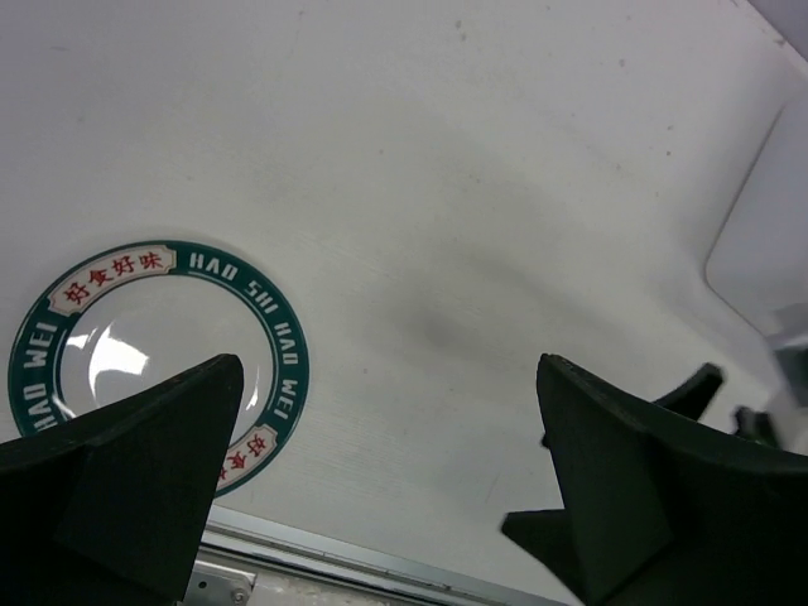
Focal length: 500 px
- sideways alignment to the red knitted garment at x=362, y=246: No red knitted garment visible
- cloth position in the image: Not in the image
